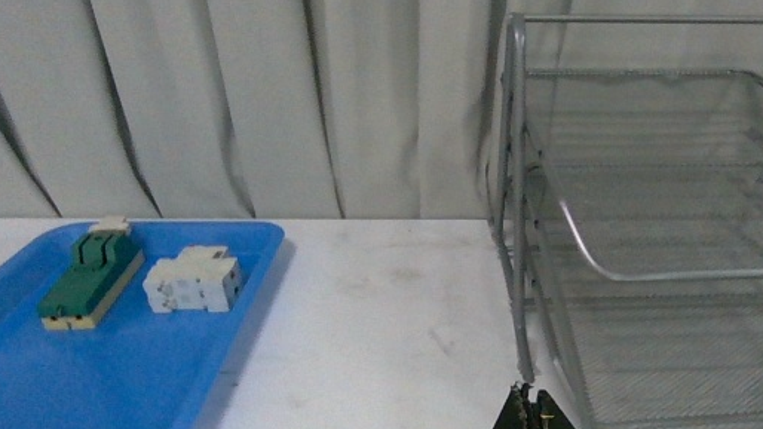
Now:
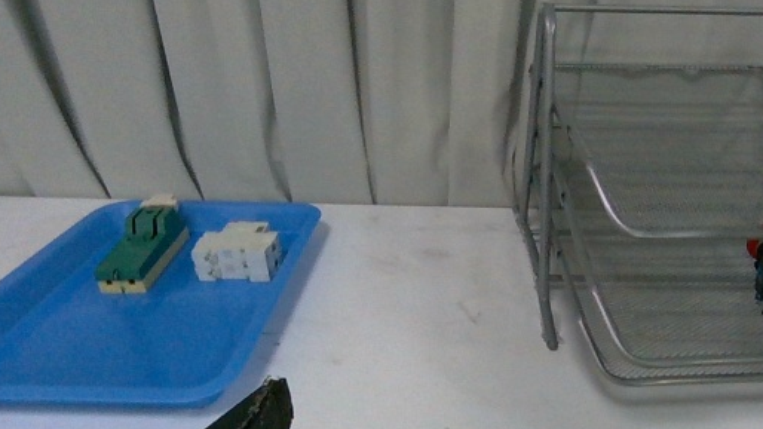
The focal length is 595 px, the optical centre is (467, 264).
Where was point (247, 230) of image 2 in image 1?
[203, 257]
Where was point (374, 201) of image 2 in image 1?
[343, 214]
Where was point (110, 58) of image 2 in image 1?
[47, 70]
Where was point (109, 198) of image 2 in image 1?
[58, 217]
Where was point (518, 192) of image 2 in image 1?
[493, 204]
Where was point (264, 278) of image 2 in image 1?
[223, 308]
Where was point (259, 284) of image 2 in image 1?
[217, 315]
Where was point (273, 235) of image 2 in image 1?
[232, 261]
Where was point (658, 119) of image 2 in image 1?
[638, 126]
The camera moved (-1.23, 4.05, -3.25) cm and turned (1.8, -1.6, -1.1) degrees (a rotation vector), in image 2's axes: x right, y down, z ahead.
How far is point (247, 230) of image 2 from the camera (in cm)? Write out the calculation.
Match in image 1: (203, 257)
Lens distortion: small
Corrected for the turn = (203, 257) rotated by (-1.8, 1.6, 1.1) degrees = (223, 271)
Parallax in y = 271 - 230 = 41 px
Pixels from centre = 271 - 264 = 7 px
Depth = (focal length · move down - pixels from centre · move ahead) / parallax = (595 · 4.05 - 7 · (-3.25)) / 41 = (2409.75 - (-22.75)) / 41 = 2432.5 / 41 = 59.3 cm
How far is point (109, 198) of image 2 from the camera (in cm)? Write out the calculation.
Match in image 1: (58, 217)
Lens distortion: small
Corrected for the turn = (58, 217) rotated by (-1.8, 1.6, 1.1) degrees = (84, 229)
Parallax in y = 229 - 198 = 31 px
Pixels from centre = 229 - 264 = -35 px
Depth = (focal length · move down - pixels from centre · move ahead) / parallax = (595 · 4.05 - (-35) · (-3.25)) / 31 = (2409.75 - 113.75) / 31 = 2296 / 31 = 74.1 cm
